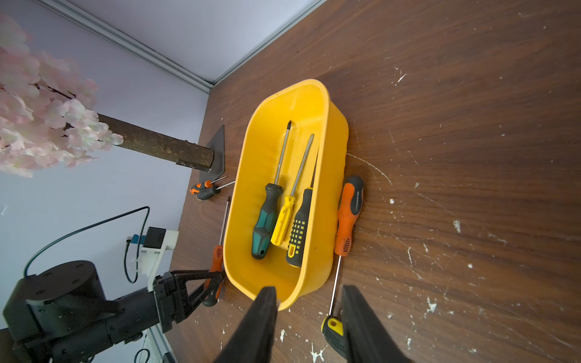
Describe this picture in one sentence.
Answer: A yellow bin with screwdrivers in it sits on a dark wooden table, with more screwdrivers lying around it, a black robot arm on the left and pink blossoms at the upper left.
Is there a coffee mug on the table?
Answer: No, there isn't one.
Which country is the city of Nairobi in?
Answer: Nairobi is in Kenya.
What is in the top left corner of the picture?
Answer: It is a cluster of pale pink blossoms, like those on an artificial tree.
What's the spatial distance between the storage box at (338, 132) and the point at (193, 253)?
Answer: roughly 498 mm
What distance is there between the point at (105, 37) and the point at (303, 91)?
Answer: roughly 687 mm
